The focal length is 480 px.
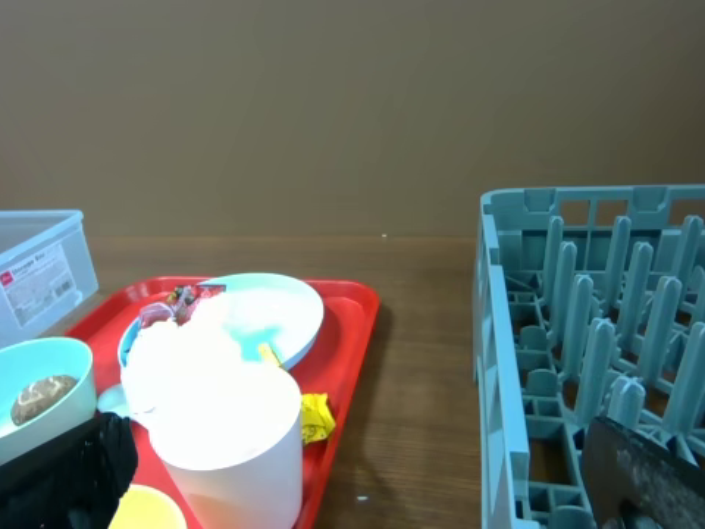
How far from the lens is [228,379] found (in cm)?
26.6

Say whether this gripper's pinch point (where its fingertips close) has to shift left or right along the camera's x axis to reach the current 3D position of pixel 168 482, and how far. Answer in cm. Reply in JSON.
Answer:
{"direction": "left", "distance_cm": 12.0}

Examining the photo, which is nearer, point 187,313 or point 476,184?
point 187,313

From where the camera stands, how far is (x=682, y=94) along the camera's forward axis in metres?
0.497

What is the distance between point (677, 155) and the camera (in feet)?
1.715

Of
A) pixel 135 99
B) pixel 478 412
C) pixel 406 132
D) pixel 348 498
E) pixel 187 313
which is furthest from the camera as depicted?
pixel 135 99

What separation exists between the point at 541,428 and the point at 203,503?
20.9cm

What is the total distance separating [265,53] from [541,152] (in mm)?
348

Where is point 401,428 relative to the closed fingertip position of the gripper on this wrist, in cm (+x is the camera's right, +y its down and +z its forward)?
(3.5, 8.1, 24.2)

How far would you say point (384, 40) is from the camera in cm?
53.5

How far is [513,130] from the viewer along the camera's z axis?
548 mm

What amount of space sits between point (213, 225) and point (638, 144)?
0.552 m

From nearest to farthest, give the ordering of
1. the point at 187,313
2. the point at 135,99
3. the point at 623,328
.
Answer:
the point at 623,328 < the point at 187,313 < the point at 135,99

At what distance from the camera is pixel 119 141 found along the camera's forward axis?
2.184 feet

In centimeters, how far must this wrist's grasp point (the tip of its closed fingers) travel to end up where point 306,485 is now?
22.8

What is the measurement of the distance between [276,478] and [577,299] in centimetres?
22.2

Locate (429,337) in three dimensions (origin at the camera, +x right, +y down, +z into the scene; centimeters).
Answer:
(7.0, 6.5, 42.9)

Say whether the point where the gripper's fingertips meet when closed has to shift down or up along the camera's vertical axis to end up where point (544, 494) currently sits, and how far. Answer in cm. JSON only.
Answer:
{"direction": "down", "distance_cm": 9.2}

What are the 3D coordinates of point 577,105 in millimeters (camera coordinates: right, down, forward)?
(250, -176, 522)

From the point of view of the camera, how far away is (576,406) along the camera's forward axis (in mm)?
303

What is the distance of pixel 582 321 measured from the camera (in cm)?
32.6

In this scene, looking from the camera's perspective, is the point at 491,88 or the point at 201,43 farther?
the point at 201,43

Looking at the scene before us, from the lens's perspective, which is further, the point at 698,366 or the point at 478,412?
the point at 478,412

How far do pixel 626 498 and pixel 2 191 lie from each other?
917 mm

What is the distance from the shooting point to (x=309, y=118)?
0.593 meters

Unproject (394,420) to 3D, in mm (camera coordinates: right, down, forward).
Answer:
(30, 113, 343)

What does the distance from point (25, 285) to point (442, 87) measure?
48.6 cm
